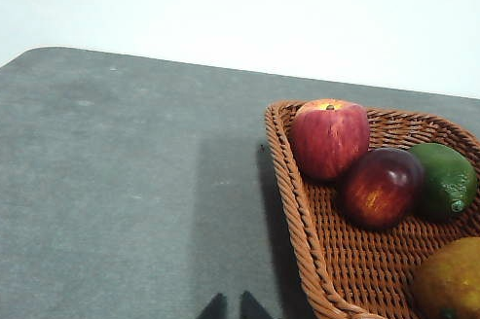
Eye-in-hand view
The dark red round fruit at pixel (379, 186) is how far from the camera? Approximately 0.329 m.
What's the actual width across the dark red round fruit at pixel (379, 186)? Best guess: 0.069 m.
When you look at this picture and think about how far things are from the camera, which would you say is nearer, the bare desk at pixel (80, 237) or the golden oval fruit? Closer: the golden oval fruit
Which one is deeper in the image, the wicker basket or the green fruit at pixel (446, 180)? The green fruit lies farther out.
